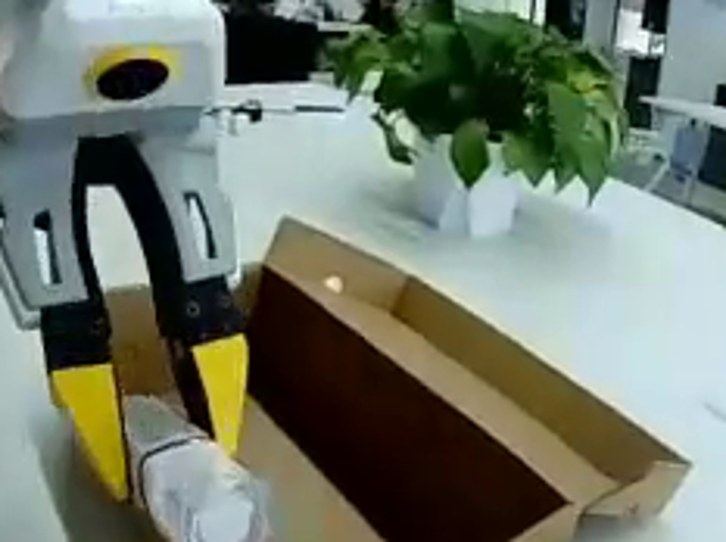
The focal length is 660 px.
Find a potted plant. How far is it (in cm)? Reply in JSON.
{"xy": [478, 91], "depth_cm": 68.6}
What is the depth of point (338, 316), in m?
0.410
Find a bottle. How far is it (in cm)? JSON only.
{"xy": [204, 490], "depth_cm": 17.8}
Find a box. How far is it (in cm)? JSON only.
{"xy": [415, 475], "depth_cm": 35.4}
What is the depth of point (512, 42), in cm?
65.6
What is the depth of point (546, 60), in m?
0.677
